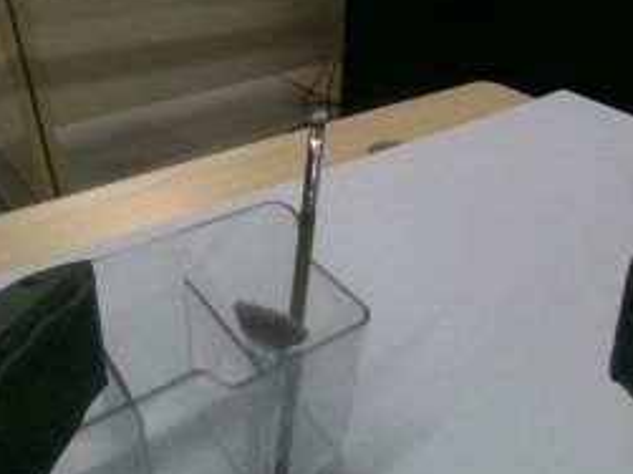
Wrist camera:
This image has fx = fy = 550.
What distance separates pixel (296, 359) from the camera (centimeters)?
16.8 centimeters

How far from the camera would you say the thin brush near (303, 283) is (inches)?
8.1 inches

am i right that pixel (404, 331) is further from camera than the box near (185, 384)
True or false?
true

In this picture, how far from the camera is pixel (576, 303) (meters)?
0.332 meters

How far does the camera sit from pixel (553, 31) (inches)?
45.2 inches

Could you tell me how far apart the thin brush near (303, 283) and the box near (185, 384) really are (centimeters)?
7.4 centimeters

